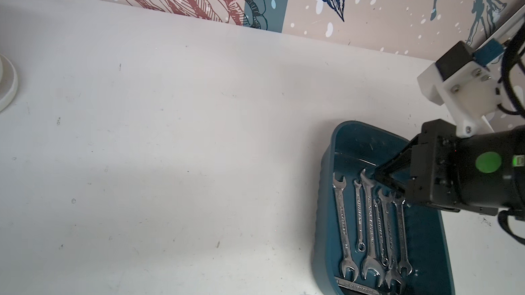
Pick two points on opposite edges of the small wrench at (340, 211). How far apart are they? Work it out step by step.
True size ~ 12.5 cm
Endpoints: (336, 179), (348, 268)
Apparent size = sqrt((348 - 336)**2 + (268 - 179)**2) = 90 px
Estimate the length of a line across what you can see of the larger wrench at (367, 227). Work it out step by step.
True size ~ 14.9 cm
Endpoints: (362, 169), (372, 271)
Apparent size = sqrt((372 - 362)**2 + (271 - 169)**2) = 102 px
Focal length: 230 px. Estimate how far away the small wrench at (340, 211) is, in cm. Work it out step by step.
Depth = focal length * true size / apparent size = 230 * 12.5 / 90 = 31.9 cm
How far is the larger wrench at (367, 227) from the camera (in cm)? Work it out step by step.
Depth = focal length * true size / apparent size = 230 * 14.9 / 102 = 33.6 cm
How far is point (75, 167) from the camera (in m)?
0.271
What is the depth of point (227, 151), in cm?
33.4
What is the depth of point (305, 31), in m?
0.518
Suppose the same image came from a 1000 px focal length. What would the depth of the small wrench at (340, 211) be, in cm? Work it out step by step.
Depth = focal length * true size / apparent size = 1000 * 12.5 / 90 = 138.9 cm
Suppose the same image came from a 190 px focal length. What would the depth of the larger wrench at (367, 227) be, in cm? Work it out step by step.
Depth = focal length * true size / apparent size = 190 * 14.9 / 102 = 27.8 cm
